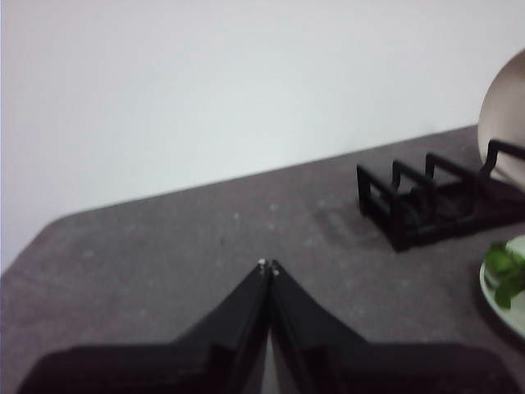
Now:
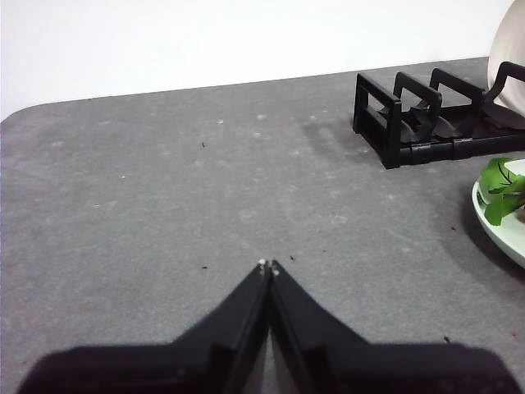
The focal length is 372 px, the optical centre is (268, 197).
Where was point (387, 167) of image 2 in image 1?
[397, 251]
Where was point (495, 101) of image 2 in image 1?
[492, 174]
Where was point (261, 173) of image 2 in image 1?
hidden
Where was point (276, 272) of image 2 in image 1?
on the gripper
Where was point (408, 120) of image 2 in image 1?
[411, 201]
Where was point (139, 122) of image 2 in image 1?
[162, 224]
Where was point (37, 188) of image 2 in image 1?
[73, 302]
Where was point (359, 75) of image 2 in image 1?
[358, 165]
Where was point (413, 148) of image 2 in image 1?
[418, 230]
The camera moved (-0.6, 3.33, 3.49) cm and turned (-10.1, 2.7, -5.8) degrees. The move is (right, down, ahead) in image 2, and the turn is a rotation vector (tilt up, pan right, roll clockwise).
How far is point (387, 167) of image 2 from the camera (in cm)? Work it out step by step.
Same point in image 1: (397, 251)
Lens distortion: small
Corrected for the turn = (397, 251) rotated by (10.1, -2.7, 5.8) degrees = (374, 196)
Disparity in y = 196 − 167 = 29 px
Pixels from centre = 196 − 197 = -1 px
Depth = (focal length × move down − pixels from centre × move ahead) / disparity = (372 × 3.33 − (-1) × 3.49) / 29 = (1238.76 − (-3.49)) / 29 = 1242.25 / 29 = 42.8 cm
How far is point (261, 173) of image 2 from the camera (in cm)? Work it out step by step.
Same point in image 1: hidden, so can't triangulate
Estimated depth ≈ 43.8 cm
